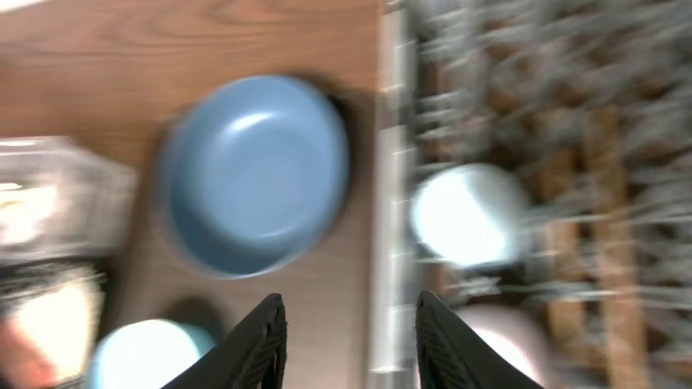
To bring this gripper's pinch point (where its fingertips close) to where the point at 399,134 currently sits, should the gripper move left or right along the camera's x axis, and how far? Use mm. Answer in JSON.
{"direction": "right", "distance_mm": 39}

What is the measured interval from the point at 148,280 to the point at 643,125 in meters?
0.501

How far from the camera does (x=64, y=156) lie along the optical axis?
1.265 ft

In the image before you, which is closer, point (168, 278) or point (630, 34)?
point (630, 34)

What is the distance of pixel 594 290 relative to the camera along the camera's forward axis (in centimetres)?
25.3

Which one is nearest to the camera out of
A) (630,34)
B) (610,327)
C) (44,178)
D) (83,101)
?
(610,327)

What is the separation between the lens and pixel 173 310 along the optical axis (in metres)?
0.386

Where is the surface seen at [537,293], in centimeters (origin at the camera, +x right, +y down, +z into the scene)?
(14.9, 7.7, 26.6)

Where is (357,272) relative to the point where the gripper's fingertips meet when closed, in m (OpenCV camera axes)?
(0.014, 0.040, 0.233)

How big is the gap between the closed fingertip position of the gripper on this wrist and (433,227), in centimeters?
14.0

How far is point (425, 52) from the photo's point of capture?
1.136 feet

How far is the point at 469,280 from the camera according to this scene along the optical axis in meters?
0.286

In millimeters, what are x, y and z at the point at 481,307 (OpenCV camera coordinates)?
(105, 86, 263)

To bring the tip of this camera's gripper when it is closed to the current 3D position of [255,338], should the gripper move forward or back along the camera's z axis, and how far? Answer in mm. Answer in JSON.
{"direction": "back", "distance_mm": 20}

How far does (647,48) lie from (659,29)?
1.6 cm

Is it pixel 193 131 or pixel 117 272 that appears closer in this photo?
pixel 193 131

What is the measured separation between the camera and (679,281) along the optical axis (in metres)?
0.237

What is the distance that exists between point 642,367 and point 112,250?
1.698 feet

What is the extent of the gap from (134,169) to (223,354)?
0.464 m

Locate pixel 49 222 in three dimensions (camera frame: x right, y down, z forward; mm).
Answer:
(-315, 31, 372)

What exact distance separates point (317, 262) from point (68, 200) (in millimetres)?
286

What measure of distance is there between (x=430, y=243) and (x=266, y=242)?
194mm

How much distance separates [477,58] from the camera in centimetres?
32.4

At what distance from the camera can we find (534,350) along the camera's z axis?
0.214 m

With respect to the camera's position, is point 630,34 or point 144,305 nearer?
point 630,34

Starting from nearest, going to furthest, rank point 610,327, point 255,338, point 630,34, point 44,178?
point 255,338 < point 610,327 < point 630,34 < point 44,178

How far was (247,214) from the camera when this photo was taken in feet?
1.245
